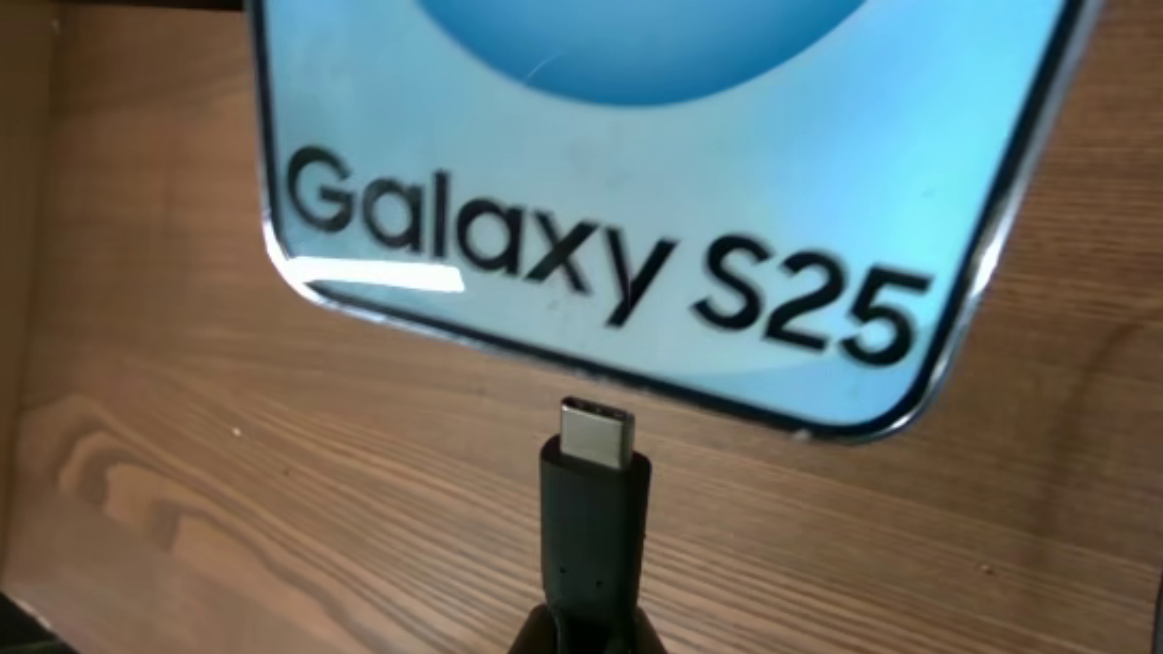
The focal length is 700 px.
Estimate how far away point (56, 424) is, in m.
0.688
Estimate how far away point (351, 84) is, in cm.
6.7
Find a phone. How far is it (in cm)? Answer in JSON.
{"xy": [661, 193], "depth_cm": 6.1}
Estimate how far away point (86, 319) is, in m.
0.657
